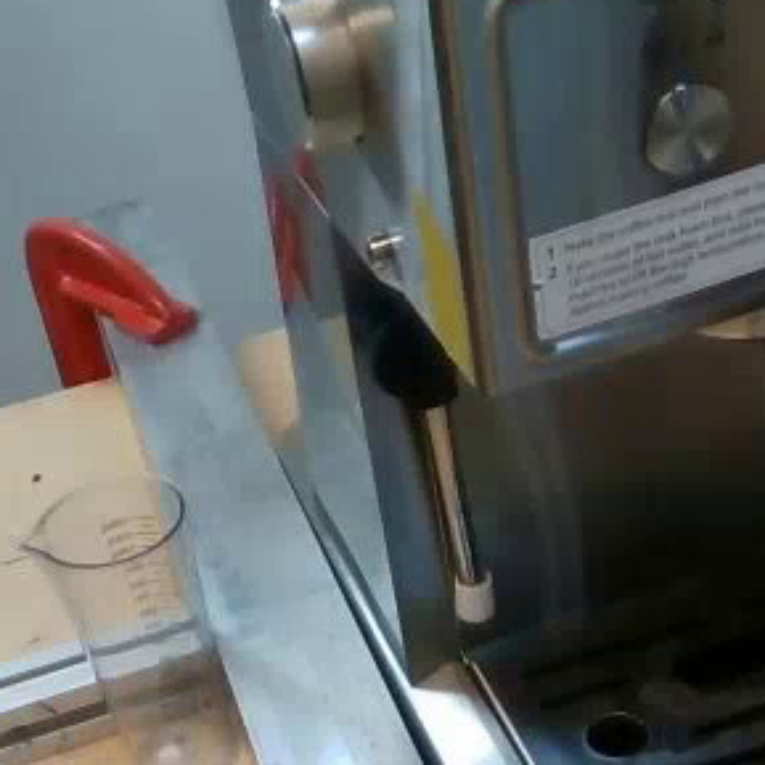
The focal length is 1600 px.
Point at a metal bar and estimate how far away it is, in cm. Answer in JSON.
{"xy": [287, 636], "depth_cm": 58.2}
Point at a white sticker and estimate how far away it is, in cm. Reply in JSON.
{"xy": [684, 239], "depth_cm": 34.7}
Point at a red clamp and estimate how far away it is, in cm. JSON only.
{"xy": [88, 292], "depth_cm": 81.0}
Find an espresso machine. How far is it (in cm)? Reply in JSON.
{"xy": [684, 80], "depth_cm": 32.5}
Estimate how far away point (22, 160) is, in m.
1.224
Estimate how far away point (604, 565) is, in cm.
54.4
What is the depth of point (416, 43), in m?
0.323
